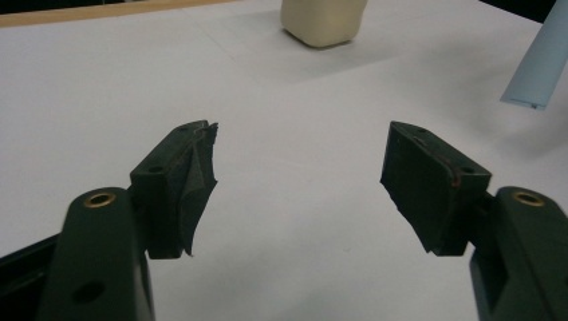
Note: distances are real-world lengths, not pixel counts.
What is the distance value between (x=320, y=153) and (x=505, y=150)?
0.547ft

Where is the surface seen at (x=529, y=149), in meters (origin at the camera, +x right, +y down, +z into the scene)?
(0.218, -0.010, 0.256)

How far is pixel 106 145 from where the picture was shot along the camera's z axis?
21.0 centimetres

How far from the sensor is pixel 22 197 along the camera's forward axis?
0.573 feet

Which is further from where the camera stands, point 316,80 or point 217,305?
point 316,80

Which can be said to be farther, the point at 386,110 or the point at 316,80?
the point at 316,80

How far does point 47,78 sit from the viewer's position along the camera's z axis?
0.257 meters

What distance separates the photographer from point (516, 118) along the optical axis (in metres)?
0.289

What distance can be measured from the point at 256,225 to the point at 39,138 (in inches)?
6.78

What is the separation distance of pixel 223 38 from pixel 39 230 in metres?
0.269

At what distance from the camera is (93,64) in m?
0.280

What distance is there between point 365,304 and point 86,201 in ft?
0.455

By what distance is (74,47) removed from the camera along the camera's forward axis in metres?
0.298

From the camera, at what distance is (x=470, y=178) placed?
74mm

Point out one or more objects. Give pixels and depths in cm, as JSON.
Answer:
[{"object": "hairbrush", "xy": [540, 68], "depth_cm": 22.3}, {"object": "cup", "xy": [324, 22], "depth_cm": 31.8}]

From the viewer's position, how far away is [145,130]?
225 mm

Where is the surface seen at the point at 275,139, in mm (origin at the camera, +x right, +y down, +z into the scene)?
(-7, -17, 232)

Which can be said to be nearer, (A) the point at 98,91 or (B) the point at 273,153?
(B) the point at 273,153
